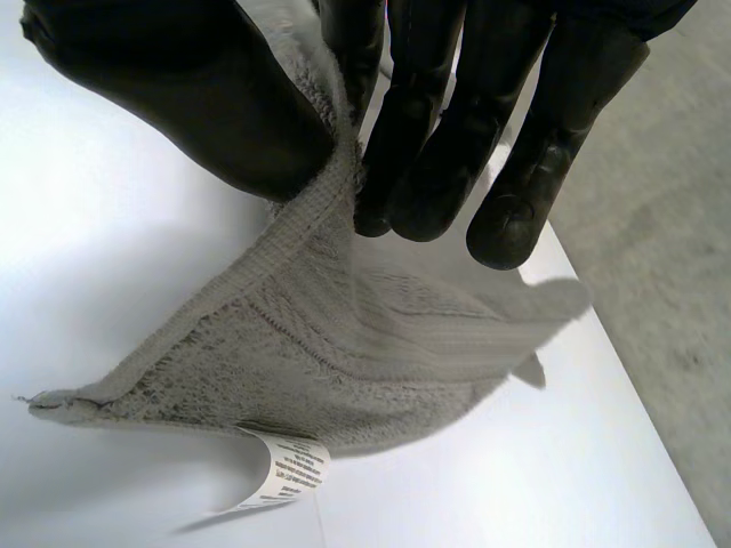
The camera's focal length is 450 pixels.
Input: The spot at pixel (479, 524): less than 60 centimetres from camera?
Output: Yes.
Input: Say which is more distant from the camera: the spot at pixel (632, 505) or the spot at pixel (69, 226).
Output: spot at pixel (632, 505)
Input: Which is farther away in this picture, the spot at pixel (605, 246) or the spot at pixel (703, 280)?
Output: spot at pixel (605, 246)
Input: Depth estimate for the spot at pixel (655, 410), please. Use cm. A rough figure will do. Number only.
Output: 56
